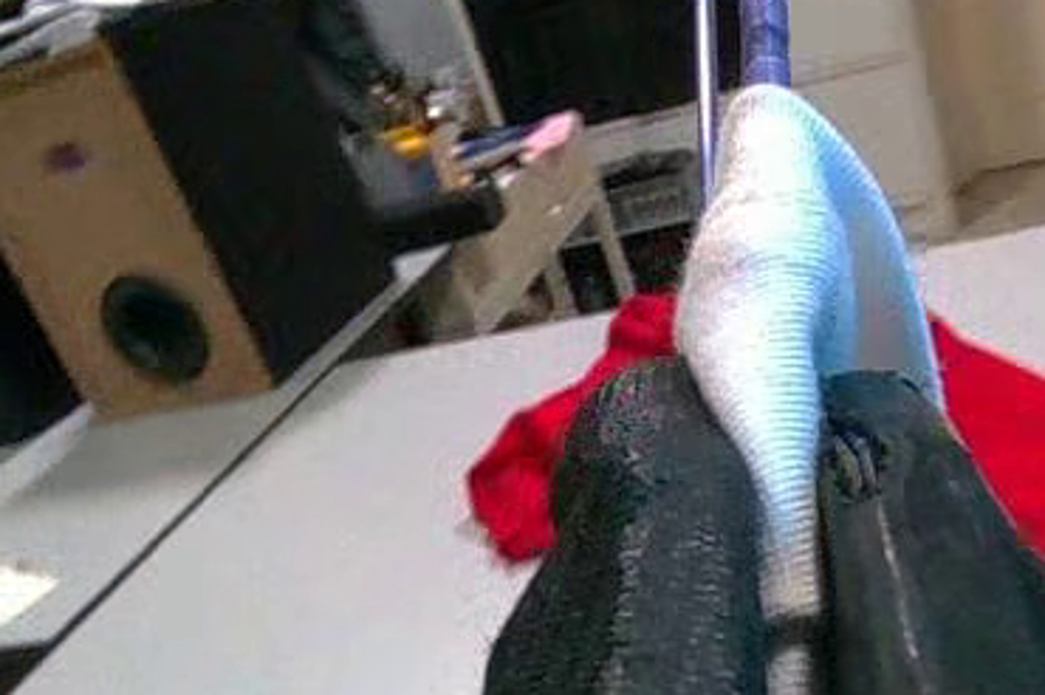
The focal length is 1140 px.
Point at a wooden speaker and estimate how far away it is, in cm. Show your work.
Pixel: (156, 173)
Edge pixels: (101, 30), (258, 390)
Span in the image = √((258 - 101)² + (390 - 30)²) = 393 px
True span ≈ 32.7 cm
Distance = focal length × true span / span in the image = 1140 × 32.7 / 393 = 94.9 cm
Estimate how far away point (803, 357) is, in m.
0.08
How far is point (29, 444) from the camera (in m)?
1.09
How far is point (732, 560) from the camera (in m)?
0.07
